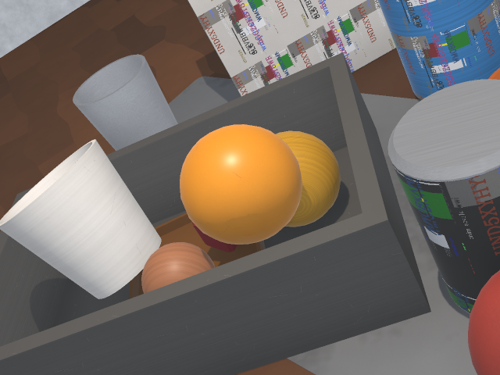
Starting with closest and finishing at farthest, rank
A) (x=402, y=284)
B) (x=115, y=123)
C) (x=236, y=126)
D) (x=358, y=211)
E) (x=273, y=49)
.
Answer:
(x=402, y=284)
(x=236, y=126)
(x=358, y=211)
(x=115, y=123)
(x=273, y=49)

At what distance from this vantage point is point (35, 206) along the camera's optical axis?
418 mm

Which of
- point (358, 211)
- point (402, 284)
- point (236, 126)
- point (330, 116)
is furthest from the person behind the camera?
point (330, 116)

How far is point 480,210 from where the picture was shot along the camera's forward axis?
309 millimetres

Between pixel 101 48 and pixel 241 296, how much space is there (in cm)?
76.0

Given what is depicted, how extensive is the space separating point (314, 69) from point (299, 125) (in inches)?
1.85

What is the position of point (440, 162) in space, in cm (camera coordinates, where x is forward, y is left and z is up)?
(30.7, -8.6, 1.1)

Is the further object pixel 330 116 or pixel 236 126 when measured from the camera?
pixel 330 116

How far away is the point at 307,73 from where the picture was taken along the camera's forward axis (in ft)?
1.674

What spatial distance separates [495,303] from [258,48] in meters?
0.373

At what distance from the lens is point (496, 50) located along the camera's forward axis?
0.496 meters

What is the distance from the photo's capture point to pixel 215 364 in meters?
0.414

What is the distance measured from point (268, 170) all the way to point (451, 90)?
109 mm

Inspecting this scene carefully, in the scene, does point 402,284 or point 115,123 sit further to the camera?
point 115,123

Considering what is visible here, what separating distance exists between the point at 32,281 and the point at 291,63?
0.960 ft

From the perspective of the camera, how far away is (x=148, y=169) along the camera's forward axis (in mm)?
557

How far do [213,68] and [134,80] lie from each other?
0.819 feet

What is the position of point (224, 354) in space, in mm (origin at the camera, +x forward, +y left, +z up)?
(408, 15, -100)

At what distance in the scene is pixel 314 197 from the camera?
17.97 inches

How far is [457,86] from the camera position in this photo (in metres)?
0.346

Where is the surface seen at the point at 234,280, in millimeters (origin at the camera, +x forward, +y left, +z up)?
(373, 8, -51)

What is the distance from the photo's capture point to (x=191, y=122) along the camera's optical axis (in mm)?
536

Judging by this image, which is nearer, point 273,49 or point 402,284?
point 402,284
